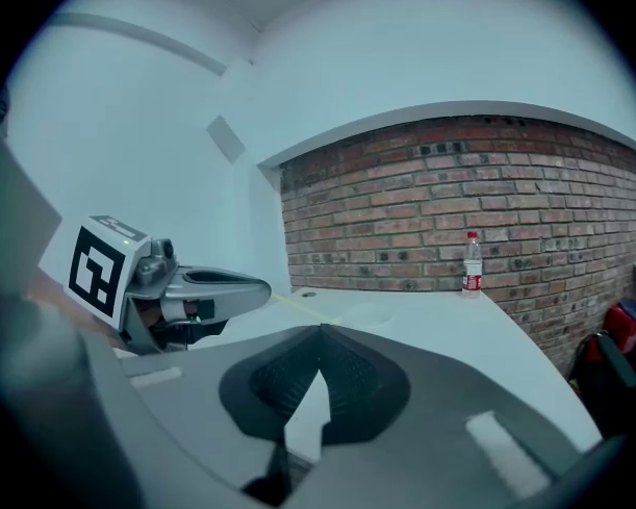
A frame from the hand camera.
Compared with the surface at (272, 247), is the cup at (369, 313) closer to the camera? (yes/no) Yes.
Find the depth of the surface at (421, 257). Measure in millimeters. Approx. 534 millimeters.
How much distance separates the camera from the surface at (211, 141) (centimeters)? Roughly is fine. Approx. 62 centimeters.
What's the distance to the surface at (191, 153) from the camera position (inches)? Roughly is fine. Approx. 22 inches.
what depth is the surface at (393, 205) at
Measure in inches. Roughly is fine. Approx. 22 inches.
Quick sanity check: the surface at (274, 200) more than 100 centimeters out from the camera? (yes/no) No.
